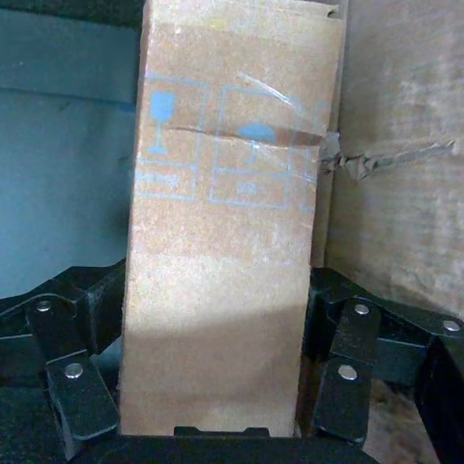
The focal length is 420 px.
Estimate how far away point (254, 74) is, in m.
0.115
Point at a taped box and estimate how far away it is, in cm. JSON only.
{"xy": [240, 57], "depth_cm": 11.5}
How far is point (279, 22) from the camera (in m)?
0.115
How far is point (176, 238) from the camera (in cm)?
11.6
